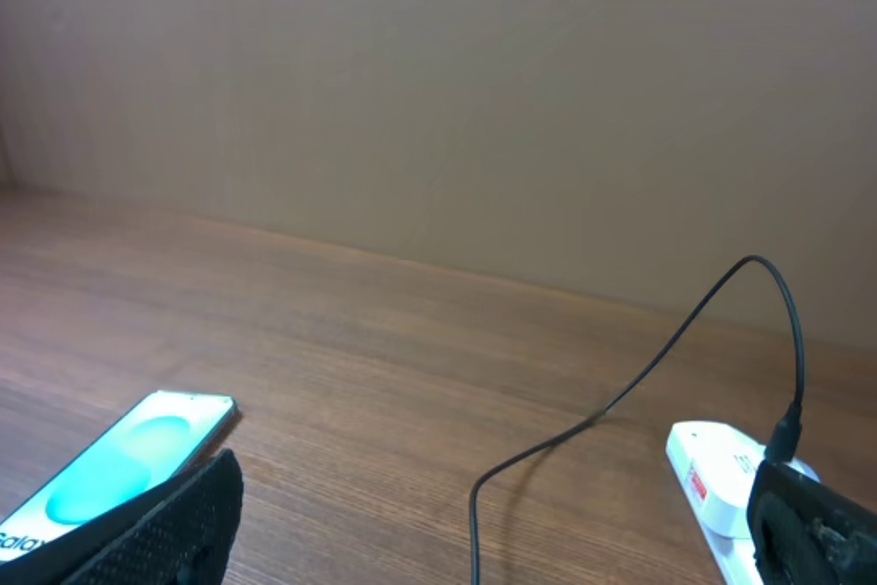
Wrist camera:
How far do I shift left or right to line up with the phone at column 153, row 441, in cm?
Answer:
Left by 22.6 cm
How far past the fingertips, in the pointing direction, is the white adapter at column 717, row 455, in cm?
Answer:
17.0 cm
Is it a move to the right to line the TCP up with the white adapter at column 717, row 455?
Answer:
Yep
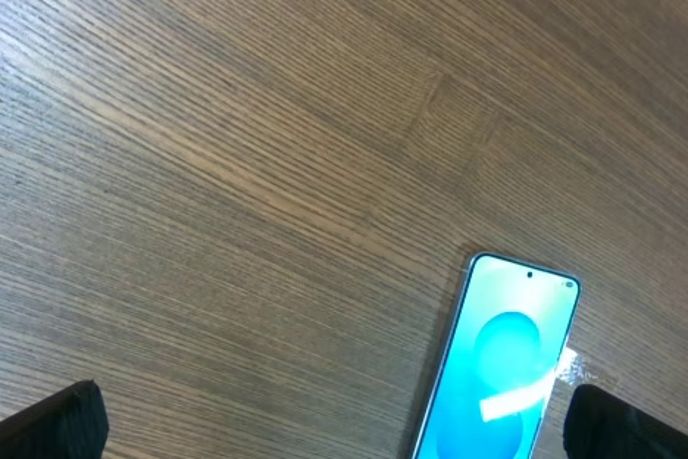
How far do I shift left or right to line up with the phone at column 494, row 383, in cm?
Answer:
Right by 8.0 cm
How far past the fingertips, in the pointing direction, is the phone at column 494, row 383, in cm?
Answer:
12.1 cm
